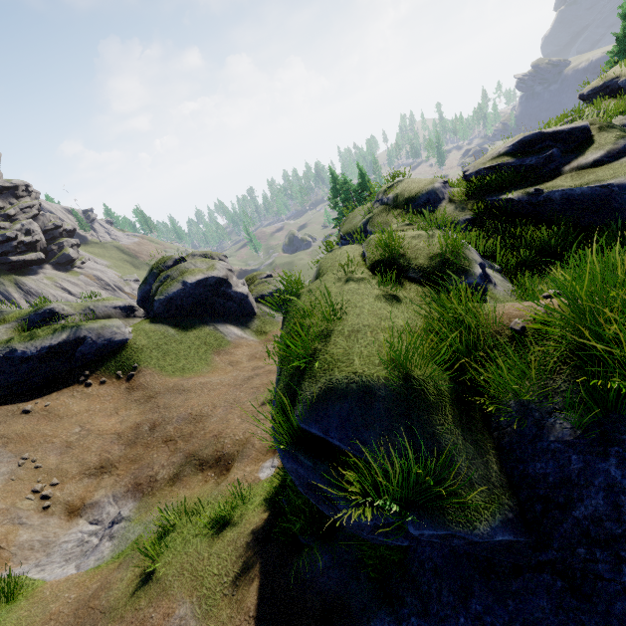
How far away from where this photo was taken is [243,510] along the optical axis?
22.9ft

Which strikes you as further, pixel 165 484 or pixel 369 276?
pixel 165 484

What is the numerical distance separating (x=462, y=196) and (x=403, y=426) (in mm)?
10631

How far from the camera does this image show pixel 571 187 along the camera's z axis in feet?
28.5

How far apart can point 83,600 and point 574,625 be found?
8.17m

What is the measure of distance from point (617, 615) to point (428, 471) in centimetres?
179

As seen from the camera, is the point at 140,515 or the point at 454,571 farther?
the point at 140,515

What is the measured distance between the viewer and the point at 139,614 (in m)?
5.47

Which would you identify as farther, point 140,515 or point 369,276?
point 140,515

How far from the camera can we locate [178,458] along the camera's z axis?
1008 cm

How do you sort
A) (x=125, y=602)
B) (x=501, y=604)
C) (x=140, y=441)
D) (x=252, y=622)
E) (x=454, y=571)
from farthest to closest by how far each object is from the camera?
(x=140, y=441) > (x=125, y=602) > (x=252, y=622) > (x=454, y=571) > (x=501, y=604)

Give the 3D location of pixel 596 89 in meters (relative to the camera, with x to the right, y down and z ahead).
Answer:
(18.28, -14.40, 20.67)

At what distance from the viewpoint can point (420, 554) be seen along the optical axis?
4.44 m

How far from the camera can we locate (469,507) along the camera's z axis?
3.37 metres

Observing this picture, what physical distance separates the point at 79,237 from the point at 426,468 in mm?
92919

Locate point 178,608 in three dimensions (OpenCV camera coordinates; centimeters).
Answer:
(-225, 496, 530)

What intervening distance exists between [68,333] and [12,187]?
56204 mm

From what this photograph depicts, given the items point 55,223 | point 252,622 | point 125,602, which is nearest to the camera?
point 252,622

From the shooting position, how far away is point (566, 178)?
9.19 meters

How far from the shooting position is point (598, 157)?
29.5 ft

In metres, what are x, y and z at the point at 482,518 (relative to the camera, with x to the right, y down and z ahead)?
(1.76, 2.13, 3.30)

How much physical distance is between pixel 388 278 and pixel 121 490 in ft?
33.1

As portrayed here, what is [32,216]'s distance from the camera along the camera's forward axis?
172 feet
